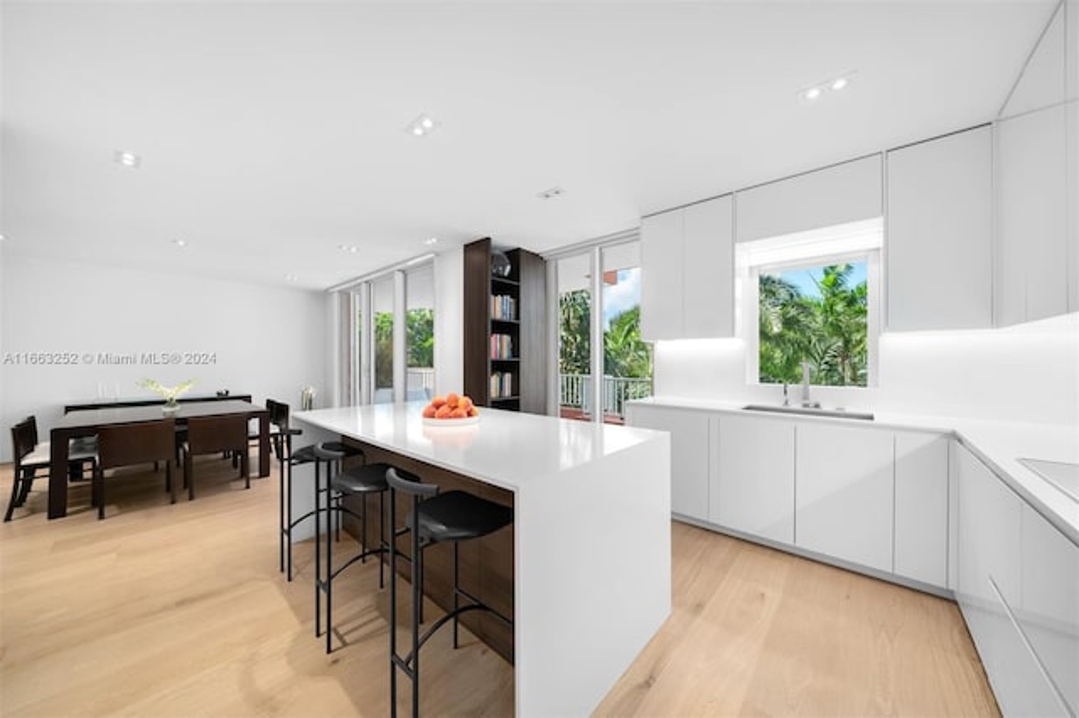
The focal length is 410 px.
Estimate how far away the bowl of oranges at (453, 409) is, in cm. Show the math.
Opposite edges: (422, 416), (479, 409)
Physical span ≈ 31.2 cm
Apparent span = √((479 - 422)² + (416 - 409)²) = 57 px
Distance = focal length · physical span / apparent span = 410 · 31.2 / 57 = 224.4 cm
